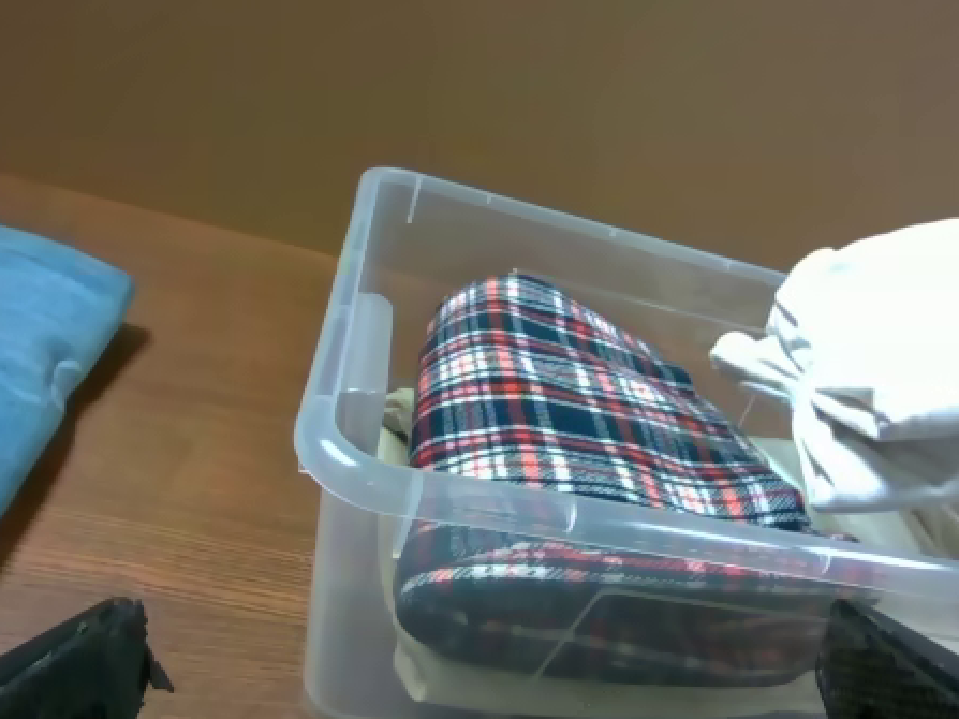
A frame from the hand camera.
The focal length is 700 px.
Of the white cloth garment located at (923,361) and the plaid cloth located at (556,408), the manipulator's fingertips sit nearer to the plaid cloth.
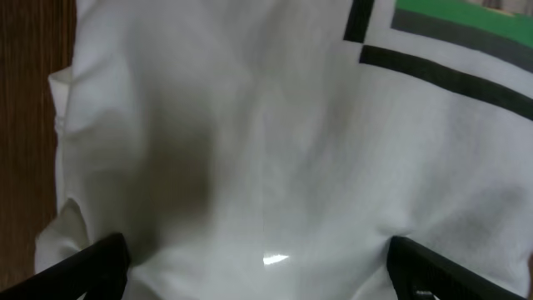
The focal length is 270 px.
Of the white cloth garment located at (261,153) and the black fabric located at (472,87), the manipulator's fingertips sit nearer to the white cloth garment.
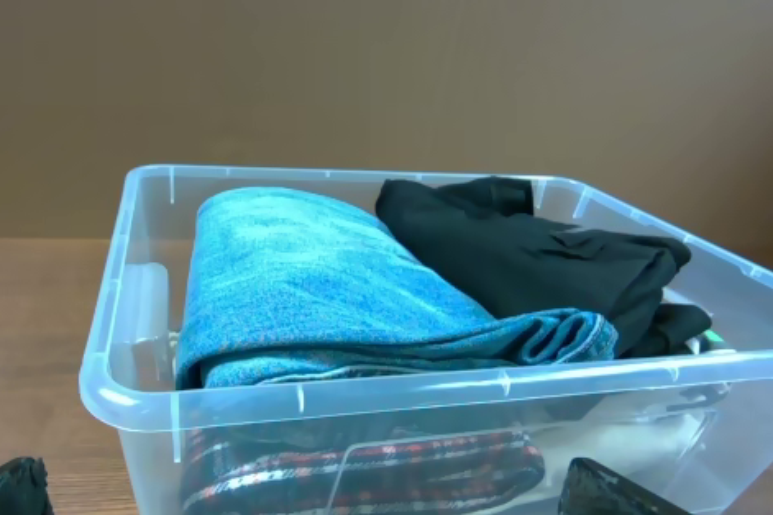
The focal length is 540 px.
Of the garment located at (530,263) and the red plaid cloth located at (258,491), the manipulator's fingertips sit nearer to the red plaid cloth.
